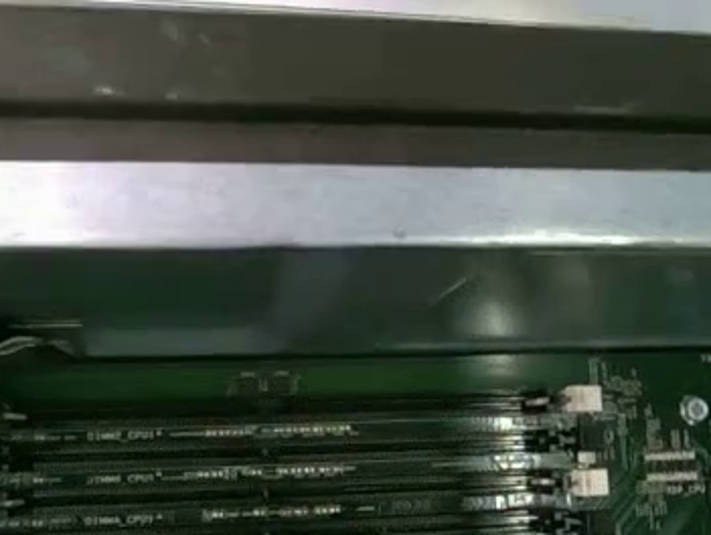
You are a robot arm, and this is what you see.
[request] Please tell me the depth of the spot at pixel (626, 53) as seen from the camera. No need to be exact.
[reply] approximately 0.07 m
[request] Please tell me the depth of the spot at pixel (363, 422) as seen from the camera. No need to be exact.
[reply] approximately 0.21 m
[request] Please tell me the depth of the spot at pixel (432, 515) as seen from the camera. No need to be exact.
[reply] approximately 0.20 m
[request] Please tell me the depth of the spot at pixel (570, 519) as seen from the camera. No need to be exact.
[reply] approximately 0.20 m
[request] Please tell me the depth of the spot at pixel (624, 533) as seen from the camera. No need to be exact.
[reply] approximately 0.21 m
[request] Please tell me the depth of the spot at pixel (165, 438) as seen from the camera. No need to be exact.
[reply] approximately 0.20 m
